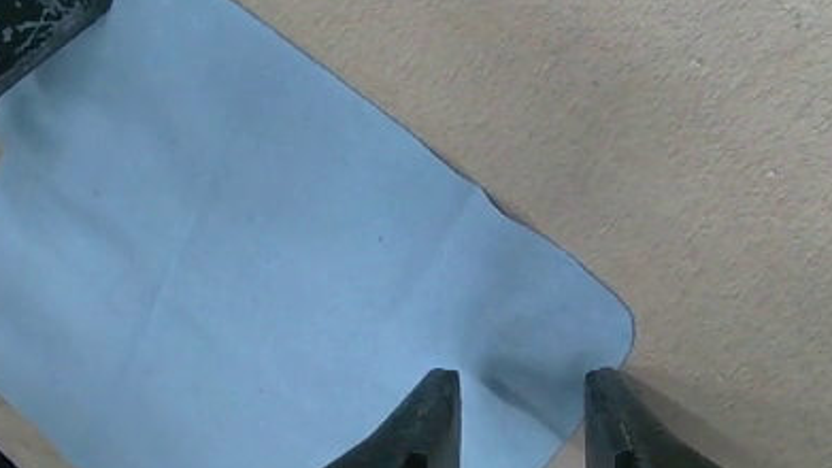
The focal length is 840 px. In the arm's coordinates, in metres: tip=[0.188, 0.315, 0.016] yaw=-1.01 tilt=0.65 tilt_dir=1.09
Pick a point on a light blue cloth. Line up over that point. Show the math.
Light blue cloth: at (228, 262)
Spot straight below the gripper: (537, 369)
Error right in the image: about -0.068 m
Error up in the image: about 0.014 m
Image right, in the arm's axes = (cos(yaw), sin(yaw)) = (cos(-1.01), sin(-1.01)) = (0.532, -0.847)
Image up, in the arm's axes = (-sin(yaw), cos(yaw)) = (0.847, 0.532)
Move = error right * image right + error up * image up = -0.068 * (0.532, -0.847) + 0.014 * (0.847, 0.532) = (-0.024, 0.065) m
New position = tip + move = (0.188, 0.315) + (-0.024, 0.065) = (0.164, 0.380) m
Distance to move = sqrt((-0.024)^2 + 0.065^2) = 0.069 m
Already lined up (within 0.02 m)? 0.069 >= 0.02, so no
